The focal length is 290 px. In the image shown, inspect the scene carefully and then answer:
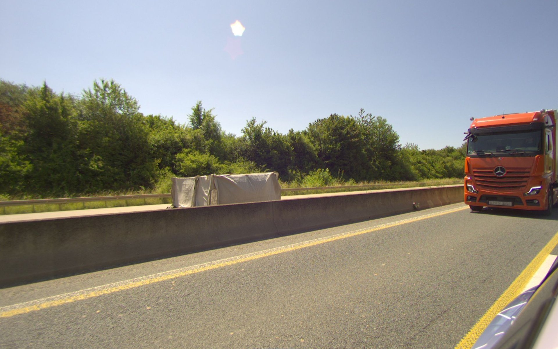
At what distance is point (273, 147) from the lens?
133 feet

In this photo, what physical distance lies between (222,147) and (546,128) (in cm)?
3035

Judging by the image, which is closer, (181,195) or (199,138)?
(181,195)

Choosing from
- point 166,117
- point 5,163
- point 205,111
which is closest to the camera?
point 5,163

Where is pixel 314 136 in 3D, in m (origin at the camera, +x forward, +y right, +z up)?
(52.09, 7.05, 6.09)

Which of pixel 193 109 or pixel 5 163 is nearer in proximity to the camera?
pixel 5 163

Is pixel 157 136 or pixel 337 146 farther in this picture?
pixel 337 146

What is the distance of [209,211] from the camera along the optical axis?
615 centimetres

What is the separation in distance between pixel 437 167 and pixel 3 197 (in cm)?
7877

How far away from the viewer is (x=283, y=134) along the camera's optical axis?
44972 mm

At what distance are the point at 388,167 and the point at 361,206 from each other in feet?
166

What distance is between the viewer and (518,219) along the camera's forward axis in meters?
9.32

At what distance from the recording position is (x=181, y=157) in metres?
29.2

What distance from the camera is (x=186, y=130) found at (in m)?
34.8

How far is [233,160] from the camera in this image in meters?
36.6

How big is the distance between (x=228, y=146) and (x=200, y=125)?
4132 millimetres

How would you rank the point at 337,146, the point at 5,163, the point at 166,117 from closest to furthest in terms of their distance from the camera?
the point at 5,163, the point at 166,117, the point at 337,146

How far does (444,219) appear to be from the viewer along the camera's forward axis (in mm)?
9536

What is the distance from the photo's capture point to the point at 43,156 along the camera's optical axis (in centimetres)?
2231

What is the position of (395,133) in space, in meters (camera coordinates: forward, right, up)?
(58.27, 24.19, 7.38)

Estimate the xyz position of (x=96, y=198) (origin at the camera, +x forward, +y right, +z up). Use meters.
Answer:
(20.16, -12.49, -1.81)

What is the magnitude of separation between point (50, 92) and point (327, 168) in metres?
32.4

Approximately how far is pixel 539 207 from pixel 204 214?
11277 millimetres
